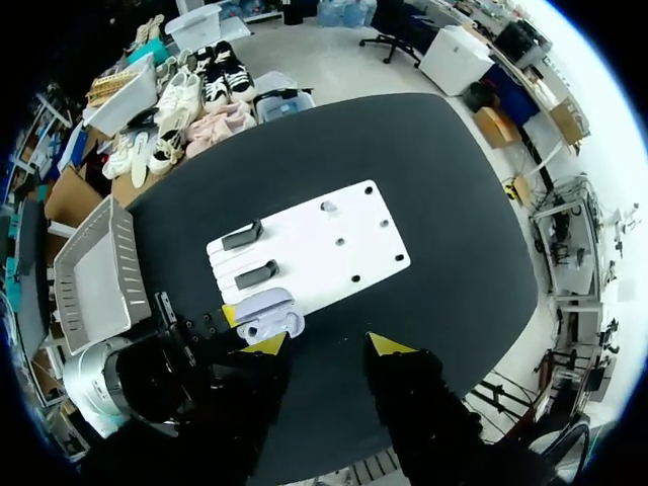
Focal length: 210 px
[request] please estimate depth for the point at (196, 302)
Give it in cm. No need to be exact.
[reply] 30 cm
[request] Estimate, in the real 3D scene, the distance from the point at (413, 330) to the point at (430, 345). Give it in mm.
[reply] 54 mm
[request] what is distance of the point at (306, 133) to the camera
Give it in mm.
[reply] 355 mm
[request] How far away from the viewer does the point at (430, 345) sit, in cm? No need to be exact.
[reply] 33 cm
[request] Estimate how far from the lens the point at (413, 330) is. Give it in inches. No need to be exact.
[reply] 13 in
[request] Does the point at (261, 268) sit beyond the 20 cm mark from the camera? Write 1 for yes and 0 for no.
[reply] 1
